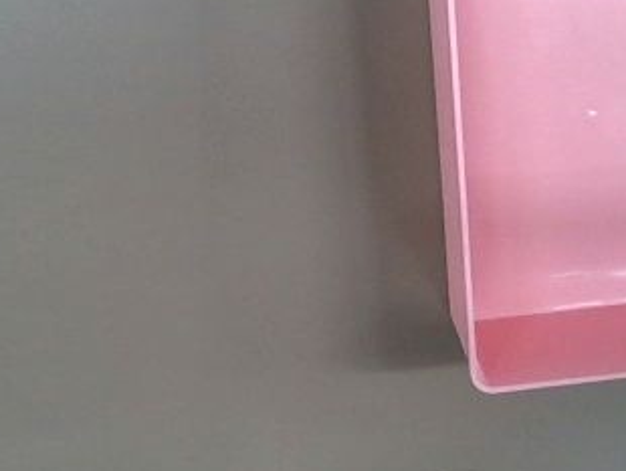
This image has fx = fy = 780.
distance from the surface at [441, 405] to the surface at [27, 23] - 43.2 cm
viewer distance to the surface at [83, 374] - 61.6 cm
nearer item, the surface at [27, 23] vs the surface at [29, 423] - the surface at [27, 23]
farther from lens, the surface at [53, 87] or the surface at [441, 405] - the surface at [441, 405]
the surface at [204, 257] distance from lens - 59.6 cm
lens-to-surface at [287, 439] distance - 64.1 cm
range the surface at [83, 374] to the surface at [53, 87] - 22.7 cm
